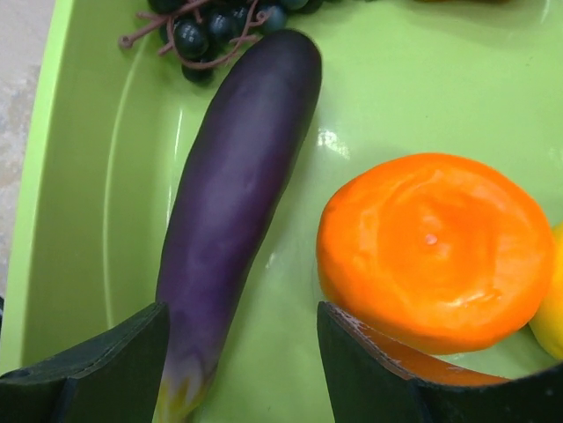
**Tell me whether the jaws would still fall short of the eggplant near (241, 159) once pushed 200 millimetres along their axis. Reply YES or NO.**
NO

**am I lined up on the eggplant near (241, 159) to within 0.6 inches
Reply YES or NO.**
NO

